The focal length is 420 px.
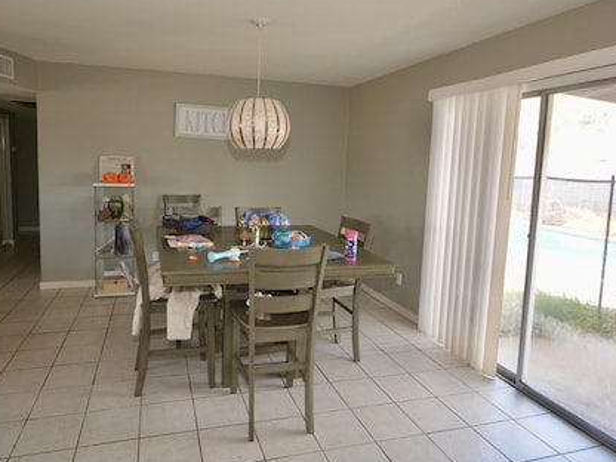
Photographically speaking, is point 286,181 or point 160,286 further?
point 286,181

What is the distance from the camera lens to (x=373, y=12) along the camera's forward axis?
259 centimetres

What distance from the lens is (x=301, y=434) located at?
2343 millimetres

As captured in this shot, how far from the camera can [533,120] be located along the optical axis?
9.59ft

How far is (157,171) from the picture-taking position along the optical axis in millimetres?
4491

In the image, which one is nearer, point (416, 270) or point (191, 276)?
point (191, 276)

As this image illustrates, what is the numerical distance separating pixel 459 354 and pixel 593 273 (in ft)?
3.71

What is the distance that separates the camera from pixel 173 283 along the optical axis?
7.38 feet

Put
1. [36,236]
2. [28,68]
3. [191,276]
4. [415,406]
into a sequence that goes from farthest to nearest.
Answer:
[36,236] → [28,68] → [415,406] → [191,276]

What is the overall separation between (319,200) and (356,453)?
3399 millimetres

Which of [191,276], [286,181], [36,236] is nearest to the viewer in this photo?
[191,276]

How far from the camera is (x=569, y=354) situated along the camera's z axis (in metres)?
2.91

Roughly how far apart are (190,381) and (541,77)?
295cm

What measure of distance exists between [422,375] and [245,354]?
1270 millimetres

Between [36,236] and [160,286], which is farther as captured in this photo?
[36,236]

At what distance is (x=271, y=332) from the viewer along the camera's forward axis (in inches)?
91.1

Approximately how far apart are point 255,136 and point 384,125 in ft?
6.70

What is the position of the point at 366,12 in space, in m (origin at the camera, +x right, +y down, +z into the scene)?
(0.36, -1.39, 2.60)

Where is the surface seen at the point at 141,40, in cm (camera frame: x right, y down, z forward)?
(-137, -156, 319)

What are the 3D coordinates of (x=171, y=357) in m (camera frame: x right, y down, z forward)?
(-0.95, 0.86, 2.85)

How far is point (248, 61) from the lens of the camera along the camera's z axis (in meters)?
3.89

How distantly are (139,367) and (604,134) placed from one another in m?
3.10

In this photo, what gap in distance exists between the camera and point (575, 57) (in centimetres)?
245
